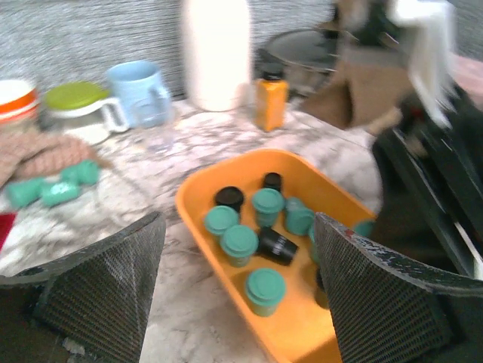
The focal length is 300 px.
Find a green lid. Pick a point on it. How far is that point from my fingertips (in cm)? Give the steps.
Where the fingertips would meet: at (228, 218), depth ≈ 15.0 cm
Green lid: at (266, 287), depth ≈ 25.9 cm
Forward = object depth − fingertip depth = 25.9 − 15.0 = 10.9 cm
Right of the fingertips ≈ 2.8 cm
Down from the fingertips ≈ 7.4 cm
Straight-line distance = √(forward² + right² + down²) = √(10.9² + 2.8² + 7.4²) = 13.5 cm
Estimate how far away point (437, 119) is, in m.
0.139
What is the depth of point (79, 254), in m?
0.092
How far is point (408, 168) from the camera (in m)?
0.146
